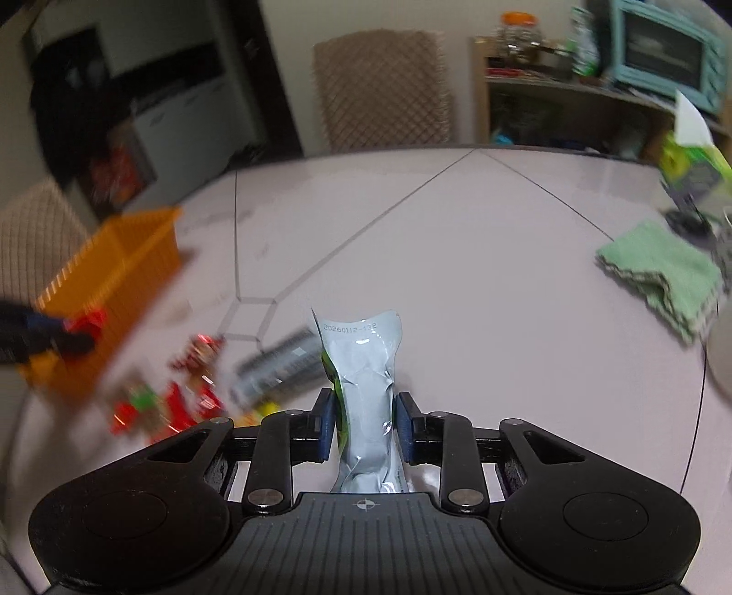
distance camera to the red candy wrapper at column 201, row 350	25.2 centimeters.
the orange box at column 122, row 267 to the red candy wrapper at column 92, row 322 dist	29.9 centimeters.
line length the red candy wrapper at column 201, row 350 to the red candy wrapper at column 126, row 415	8.7 centimeters.
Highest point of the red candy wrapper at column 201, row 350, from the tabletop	2.7 centimeters.
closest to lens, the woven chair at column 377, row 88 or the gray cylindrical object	The gray cylindrical object.
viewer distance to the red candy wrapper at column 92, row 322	19.6 centimeters.
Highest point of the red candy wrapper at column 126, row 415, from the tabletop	2.6 centimeters.
